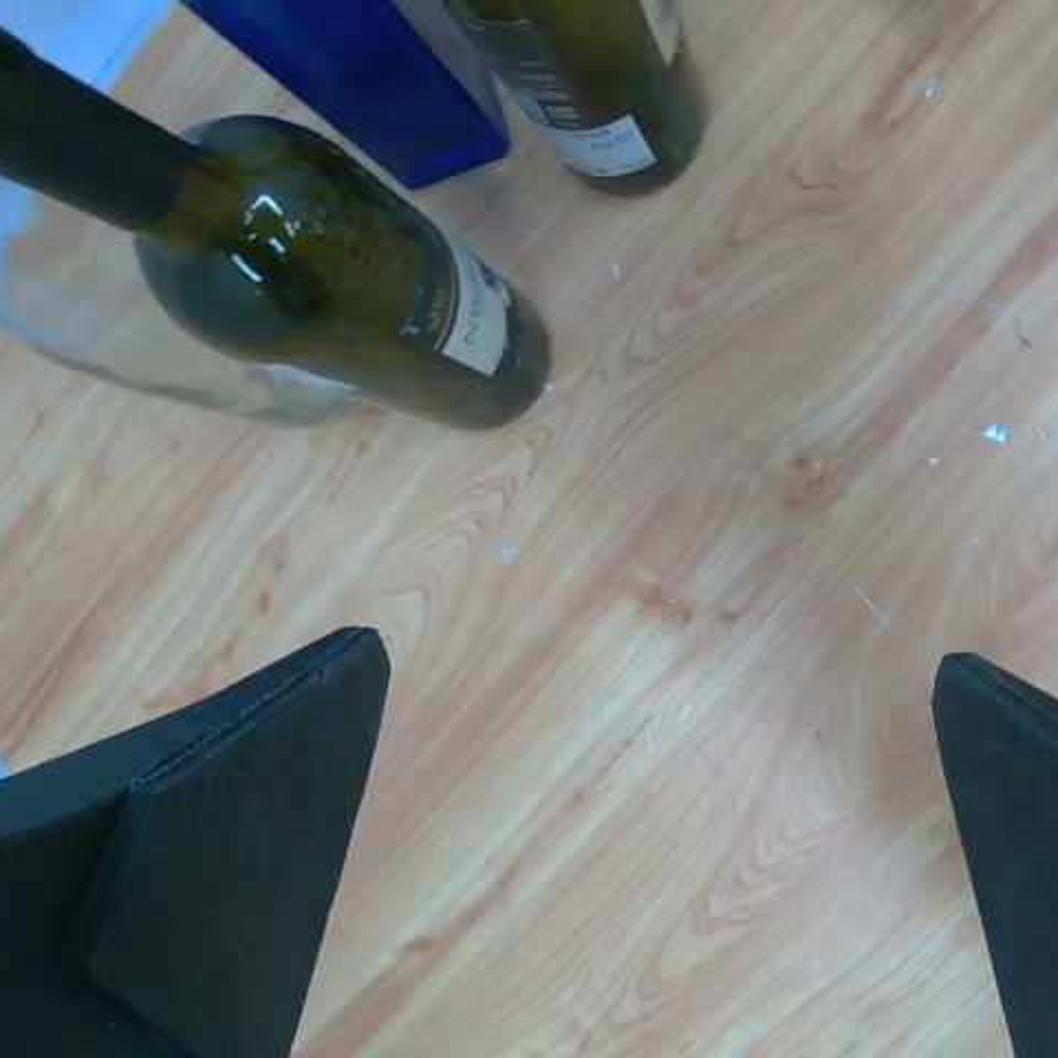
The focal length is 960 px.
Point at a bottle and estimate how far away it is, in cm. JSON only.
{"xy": [296, 265], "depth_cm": 27.3}
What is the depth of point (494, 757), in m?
0.465
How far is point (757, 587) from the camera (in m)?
0.441
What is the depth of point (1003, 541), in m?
0.419
